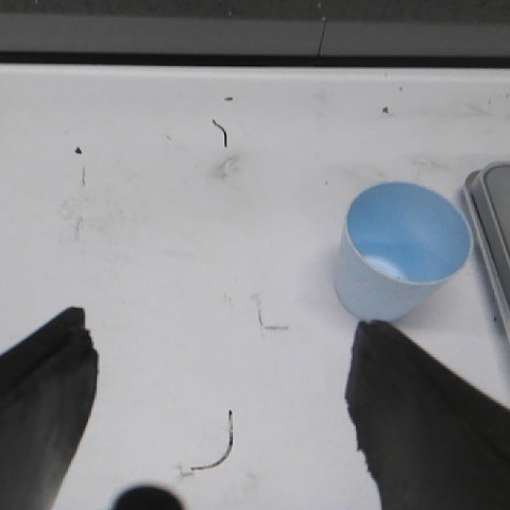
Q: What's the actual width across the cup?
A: 3.7 in
